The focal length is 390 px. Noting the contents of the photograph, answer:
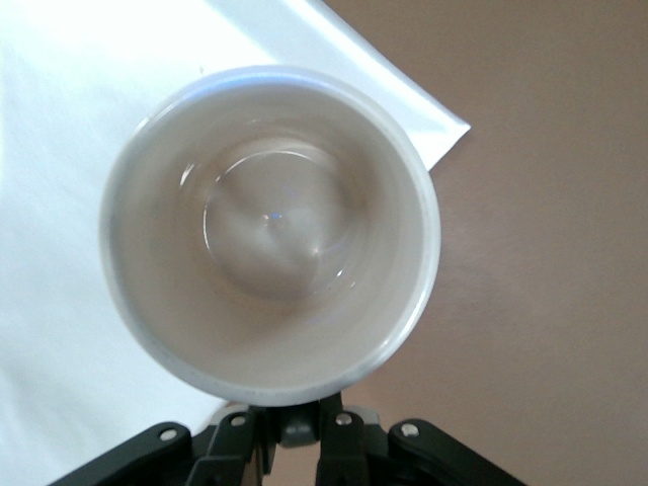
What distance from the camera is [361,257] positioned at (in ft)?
0.578

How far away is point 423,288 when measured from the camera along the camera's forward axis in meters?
0.115

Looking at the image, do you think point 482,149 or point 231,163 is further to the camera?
point 482,149

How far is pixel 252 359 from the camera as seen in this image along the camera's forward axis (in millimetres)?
136

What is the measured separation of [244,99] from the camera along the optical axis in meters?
0.127

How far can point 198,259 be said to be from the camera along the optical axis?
175mm

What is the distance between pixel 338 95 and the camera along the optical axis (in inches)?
4.67

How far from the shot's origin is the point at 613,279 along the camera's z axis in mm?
242

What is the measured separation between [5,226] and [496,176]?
320 millimetres

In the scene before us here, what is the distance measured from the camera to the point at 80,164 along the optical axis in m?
0.251

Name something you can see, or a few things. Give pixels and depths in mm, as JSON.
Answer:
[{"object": "empty white mug", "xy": [270, 233], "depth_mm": 187}]

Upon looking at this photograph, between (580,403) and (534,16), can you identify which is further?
(580,403)

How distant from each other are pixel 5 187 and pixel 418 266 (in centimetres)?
27.9

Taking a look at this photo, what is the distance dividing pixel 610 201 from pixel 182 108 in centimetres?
24.8

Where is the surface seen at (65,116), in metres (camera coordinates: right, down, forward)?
(-0.167, -0.082, 0.248)

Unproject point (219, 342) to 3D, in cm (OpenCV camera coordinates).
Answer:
(-3.9, 3.5, 14.1)

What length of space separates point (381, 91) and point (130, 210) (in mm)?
166

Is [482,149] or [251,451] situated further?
[482,149]
